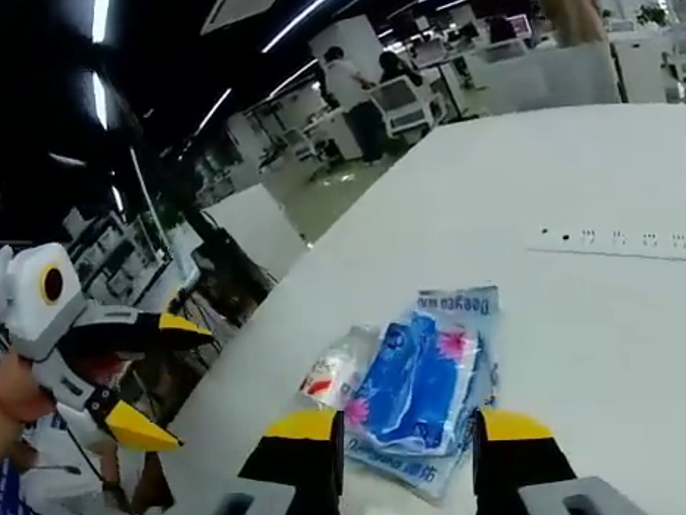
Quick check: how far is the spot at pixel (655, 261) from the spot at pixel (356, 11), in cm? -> 599.1 cm
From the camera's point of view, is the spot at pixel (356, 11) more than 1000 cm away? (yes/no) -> no
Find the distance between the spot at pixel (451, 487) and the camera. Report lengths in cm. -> 18.6 cm
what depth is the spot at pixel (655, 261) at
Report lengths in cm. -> 20.3 cm
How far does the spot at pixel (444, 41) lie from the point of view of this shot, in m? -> 2.748 m
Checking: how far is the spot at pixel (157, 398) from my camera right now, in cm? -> 170.5 cm
